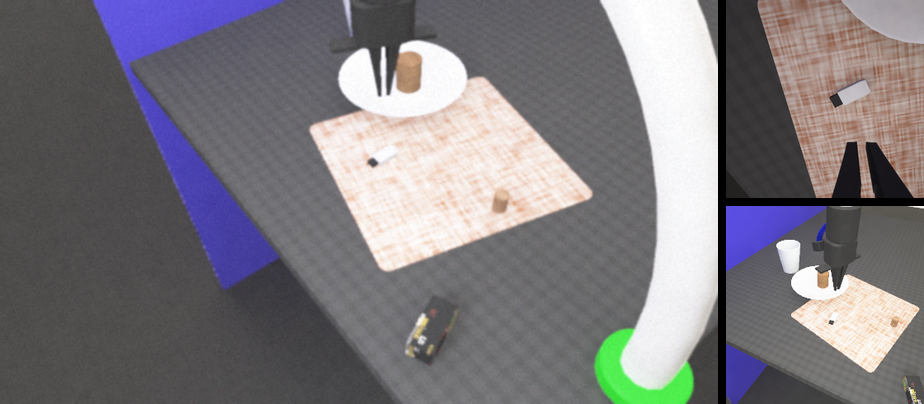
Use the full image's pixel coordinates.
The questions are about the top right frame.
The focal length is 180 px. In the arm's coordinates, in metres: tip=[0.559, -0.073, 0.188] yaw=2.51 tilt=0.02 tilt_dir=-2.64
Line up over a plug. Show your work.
Plug: at (850, 93)
Going straight down, the gripper lands at: (853, 95)
Offset right in the image ≈ -0.003 m
Offset up in the image ≈ 0.003 m
Image right, in the arm's axes = (cos(yaw), sin(yaw)) = (cos(2.51), sin(2.51)) = (-0.807, 0.590)
Image up, in the arm's axes = (-sin(yaw), cos(yaw)) = (-0.590, -0.807)
Move = offset right × image right + offset up × image up = -0.003 × (-0.807, 0.590) + 0.003 × (-0.590, -0.807) = (0.001, -0.004) m
New position = tip + move = (0.559, -0.073) + (0.001, -0.004) = (0.560, -0.077) m
Distance to move = √(0.001² + (-0.004)²) = 0.004 m
Lined up before moving (within 0.02 m)? 0.004 < 0.02, so yes
